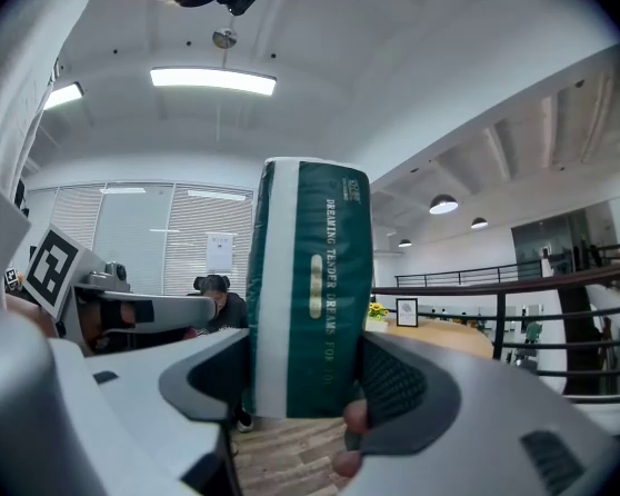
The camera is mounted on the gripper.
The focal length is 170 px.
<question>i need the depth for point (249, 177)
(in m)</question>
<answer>2.09 meters</answer>
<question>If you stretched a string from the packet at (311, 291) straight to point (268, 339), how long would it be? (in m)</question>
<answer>0.03 meters</answer>
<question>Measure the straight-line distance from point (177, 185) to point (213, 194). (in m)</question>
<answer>0.49 meters</answer>
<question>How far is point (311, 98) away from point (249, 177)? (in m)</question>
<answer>1.36 meters</answer>
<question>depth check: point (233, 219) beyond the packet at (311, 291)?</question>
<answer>Yes</answer>
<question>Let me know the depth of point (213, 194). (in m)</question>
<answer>1.85 meters</answer>
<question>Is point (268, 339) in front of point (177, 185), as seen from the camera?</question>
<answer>Yes</answer>
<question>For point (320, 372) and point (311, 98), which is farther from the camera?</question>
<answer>Point (311, 98)</answer>
